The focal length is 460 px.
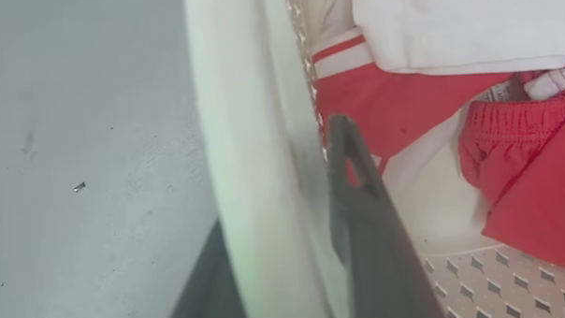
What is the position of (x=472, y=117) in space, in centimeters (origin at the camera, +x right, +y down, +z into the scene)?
(9.3, -2.0, 21.6)

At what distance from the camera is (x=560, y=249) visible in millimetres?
203

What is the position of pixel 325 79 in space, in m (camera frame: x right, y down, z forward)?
(0.022, -0.039, 0.223)

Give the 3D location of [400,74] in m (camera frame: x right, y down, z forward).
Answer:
(0.056, -0.040, 0.211)

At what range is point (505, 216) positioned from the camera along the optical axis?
0.22 meters

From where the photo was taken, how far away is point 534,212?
0.21 meters

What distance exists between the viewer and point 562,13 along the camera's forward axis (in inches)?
7.11

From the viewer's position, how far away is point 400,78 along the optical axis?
0.21 m

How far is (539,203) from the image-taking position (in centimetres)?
20.3

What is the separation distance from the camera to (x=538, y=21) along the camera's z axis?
0.601 ft

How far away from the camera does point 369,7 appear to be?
20.1cm

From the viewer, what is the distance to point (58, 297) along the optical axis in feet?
0.98

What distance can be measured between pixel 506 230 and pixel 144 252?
0.664 ft
